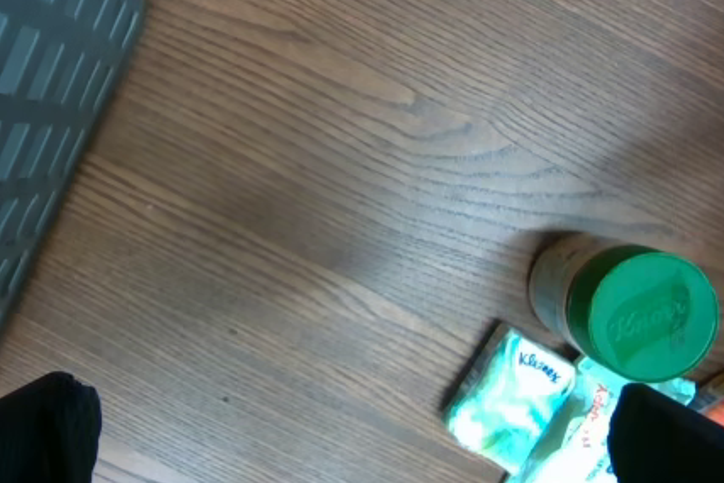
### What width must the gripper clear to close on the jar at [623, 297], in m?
Roughly 0.060 m.

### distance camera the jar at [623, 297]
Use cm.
It's 26.5 cm away.

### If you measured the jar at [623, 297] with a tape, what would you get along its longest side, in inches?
Looks like 3.9 in.

